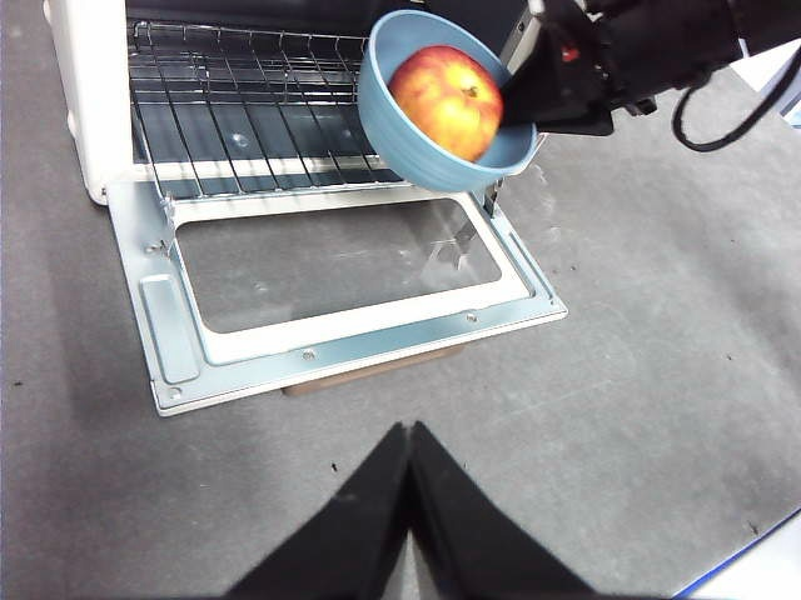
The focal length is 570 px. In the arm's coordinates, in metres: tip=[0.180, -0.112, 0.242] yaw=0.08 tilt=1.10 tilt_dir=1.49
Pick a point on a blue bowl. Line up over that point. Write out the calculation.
Blue bowl: pixel (404, 31)
Where the gripper would land: below the image
Offset right in the image ≈ 0.014 m
Offset up in the image ≈ 0.319 m
Image right, in the arm's axes = (cos(yaw), sin(yaw)) = (cos(0.08), sin(0.08)) = (0.997, 0.080)
Image up, in the arm's axes = (-sin(yaw), cos(yaw)) = (-0.080, 0.997)
Move = offset right · image right + offset up · image up = 0.014 · (0.997, 0.080) + 0.319 · (-0.080, 0.997) = (-0.012, 0.319) m
Goal = tip + move = (0.180, -0.112) + (-0.012, 0.319) = (0.168, 0.207) m
Distance to move = √((-0.012)² + 0.319²) = 0.319 m
Lined up already (within 0.02 m)? 0.319 ≥ 0.02, so no
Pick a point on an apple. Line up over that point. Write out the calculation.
Apple: pixel (443, 90)
Where the gripper would land: below the image
Offset right in the image ≈ 0.040 m
Offset up in the image ≈ 0.270 m
Image right, in the arm's axes = (cos(yaw), sin(yaw)) = (cos(0.08), sin(0.08)) = (0.997, 0.080)
Image up, in the arm's axes = (-sin(yaw), cos(yaw)) = (-0.080, 0.997)
Move = offset right · image right + offset up · image up = 0.040 · (0.997, 0.080) + 0.270 · (-0.080, 0.997) = (0.018, 0.272) m
Goal = tip + move = (0.180, -0.112) + (0.018, 0.272) = (0.198, 0.160) m
Distance to move = √(0.018² + 0.272²) = 0.273 m
Lined up already (within 0.02 m)? 0.273 ≥ 0.02, so no
